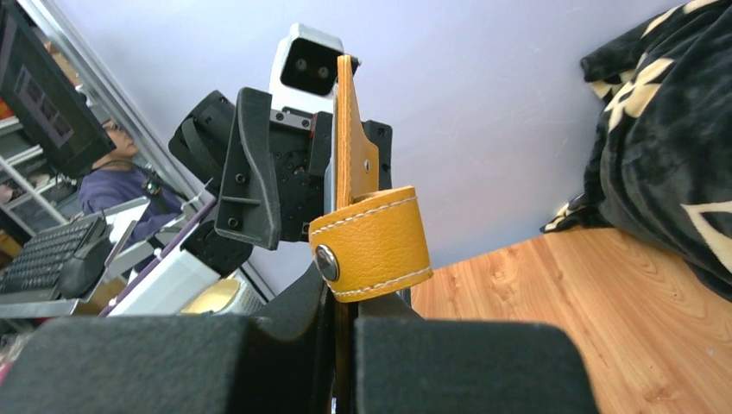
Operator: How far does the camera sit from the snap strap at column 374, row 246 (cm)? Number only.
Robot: 8.7
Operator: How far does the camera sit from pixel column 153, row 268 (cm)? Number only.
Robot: 41.0
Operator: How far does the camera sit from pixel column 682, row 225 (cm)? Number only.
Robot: 43.2
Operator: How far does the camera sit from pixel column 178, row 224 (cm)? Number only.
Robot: 72.4
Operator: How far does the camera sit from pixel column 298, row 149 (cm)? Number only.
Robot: 27.7
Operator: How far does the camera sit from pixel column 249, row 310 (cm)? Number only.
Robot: 81.2
